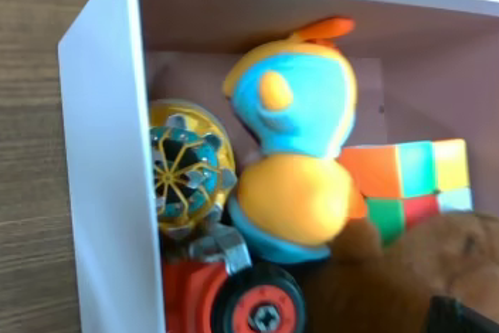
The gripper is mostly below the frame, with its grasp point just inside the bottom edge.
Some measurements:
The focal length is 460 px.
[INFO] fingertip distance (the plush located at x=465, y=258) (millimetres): 116
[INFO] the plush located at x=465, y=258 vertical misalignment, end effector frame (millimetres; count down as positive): 33
